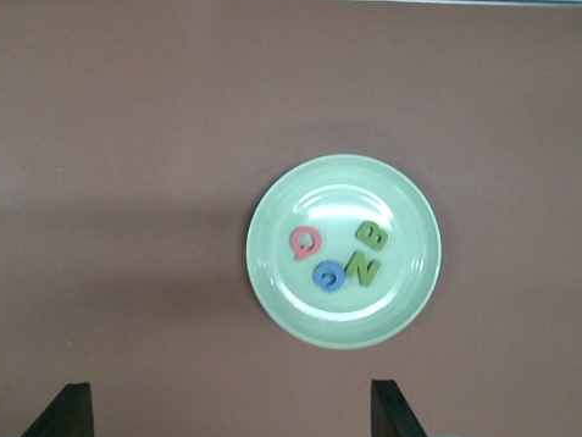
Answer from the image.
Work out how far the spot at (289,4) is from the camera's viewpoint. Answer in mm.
499 mm

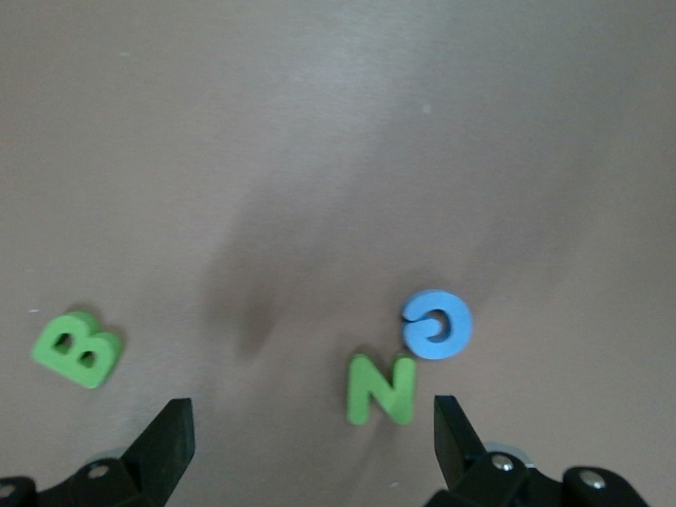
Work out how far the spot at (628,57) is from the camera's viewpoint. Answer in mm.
187 mm

